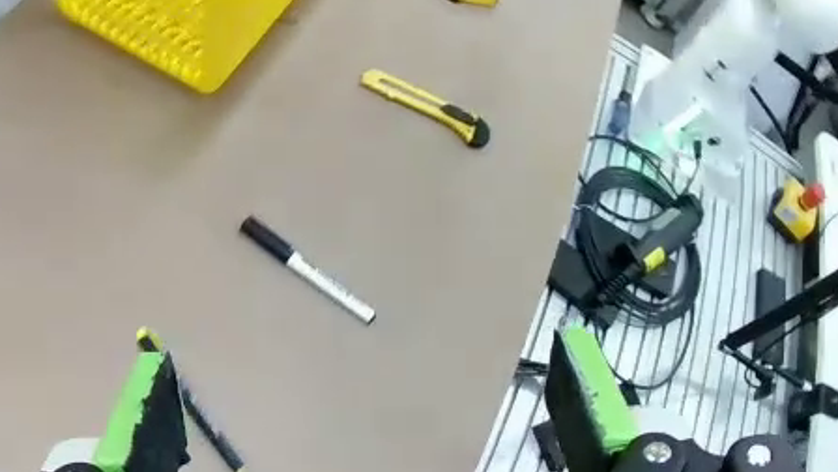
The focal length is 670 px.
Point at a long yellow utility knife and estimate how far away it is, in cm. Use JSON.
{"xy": [468, 124], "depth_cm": 69.2}
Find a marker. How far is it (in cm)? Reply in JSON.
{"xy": [255, 231], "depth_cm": 57.2}
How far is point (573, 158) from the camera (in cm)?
72.3
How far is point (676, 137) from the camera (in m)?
0.93
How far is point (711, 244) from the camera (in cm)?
90.4
